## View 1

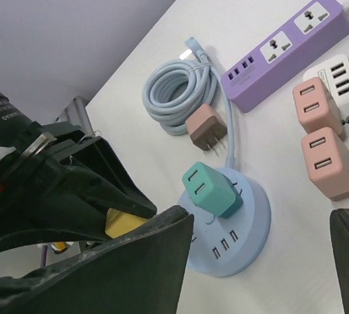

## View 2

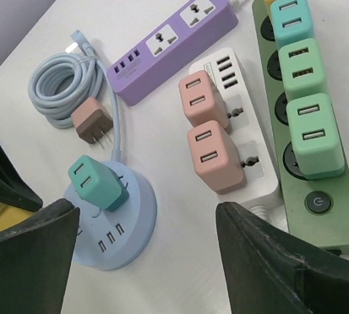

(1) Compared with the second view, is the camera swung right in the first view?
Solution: no
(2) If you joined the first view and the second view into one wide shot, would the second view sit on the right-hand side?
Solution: yes
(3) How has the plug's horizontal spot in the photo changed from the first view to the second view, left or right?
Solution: left
